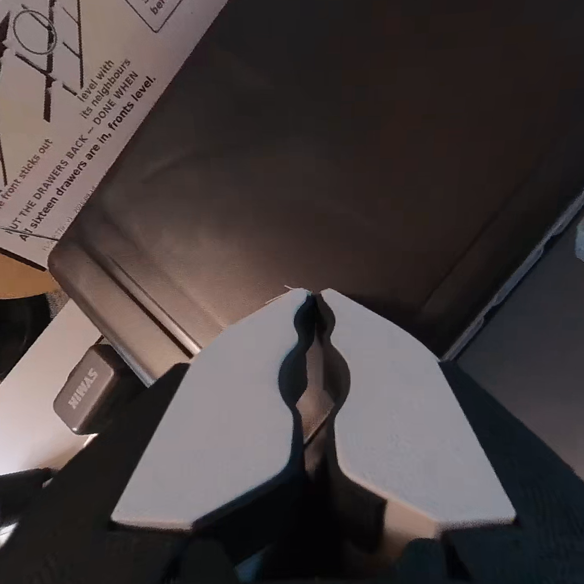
- the depth at point <54, 380>, in centimeters?
- 46.7 cm
- What depth would a depth sensor at the camera report for point <569, 357>, in centimeters?
- 29.4 cm
- Is point <298, 219> further back in the scene than point <68, 83>?
- no
- What's the depth to point <469, 331>, in centimeters?
- 14.0 cm
- Is point <217, 159> out past 30 cm from the camera?
- no
- dist point <68, 83> to point <217, 159>, in centimeters?
- 10.3 cm
